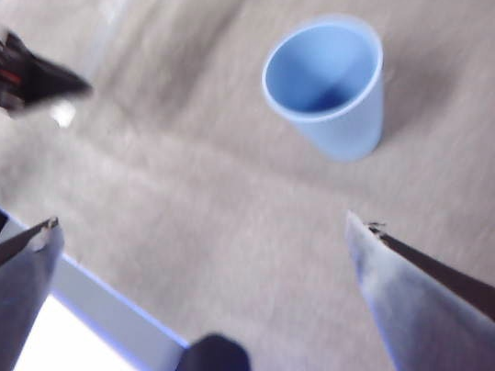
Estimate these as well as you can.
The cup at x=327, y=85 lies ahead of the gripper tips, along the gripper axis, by 0.23 m.
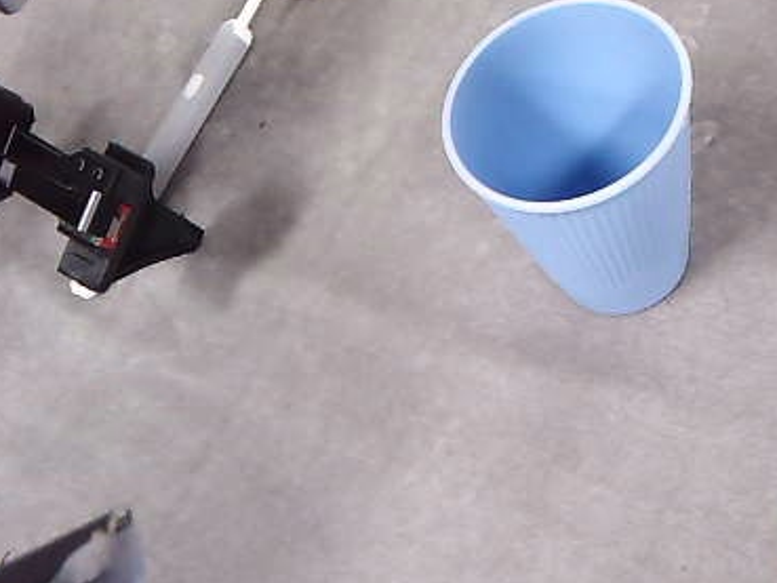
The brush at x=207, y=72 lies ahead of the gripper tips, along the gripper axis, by 0.41 m.
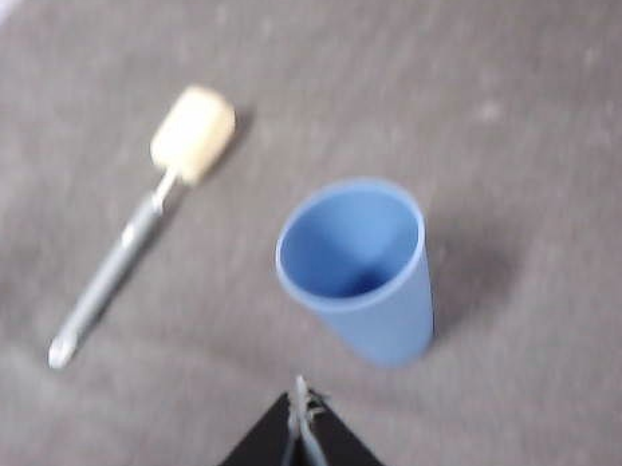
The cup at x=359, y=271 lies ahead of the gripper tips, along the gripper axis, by 0.25 m.
